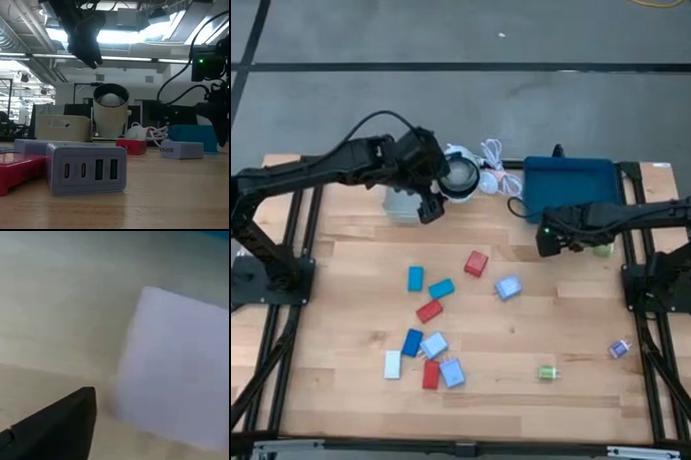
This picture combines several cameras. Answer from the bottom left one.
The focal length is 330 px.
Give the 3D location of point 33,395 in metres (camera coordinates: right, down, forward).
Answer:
(-0.030, 0.019, 0.130)

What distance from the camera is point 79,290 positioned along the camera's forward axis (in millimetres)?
126

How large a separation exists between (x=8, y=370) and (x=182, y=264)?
0.250 feet

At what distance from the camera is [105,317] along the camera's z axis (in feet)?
0.414

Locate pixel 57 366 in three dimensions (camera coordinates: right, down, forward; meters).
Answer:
(-0.021, 0.008, 0.129)

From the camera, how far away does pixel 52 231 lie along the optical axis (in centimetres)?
12.5

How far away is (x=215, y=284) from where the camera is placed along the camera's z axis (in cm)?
12.2

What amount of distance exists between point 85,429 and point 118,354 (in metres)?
0.038

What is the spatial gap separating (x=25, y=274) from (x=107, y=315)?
0.109 ft

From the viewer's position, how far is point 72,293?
0.126m

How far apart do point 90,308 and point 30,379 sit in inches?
1.37

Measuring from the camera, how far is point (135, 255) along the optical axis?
12.4 cm

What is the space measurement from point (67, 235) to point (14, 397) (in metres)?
0.064

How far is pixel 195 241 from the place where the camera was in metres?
0.122

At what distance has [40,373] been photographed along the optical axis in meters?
0.129

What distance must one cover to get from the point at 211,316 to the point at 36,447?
0.195 ft

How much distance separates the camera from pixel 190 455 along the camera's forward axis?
128 millimetres

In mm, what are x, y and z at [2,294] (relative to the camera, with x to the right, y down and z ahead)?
(-40, -19, 128)
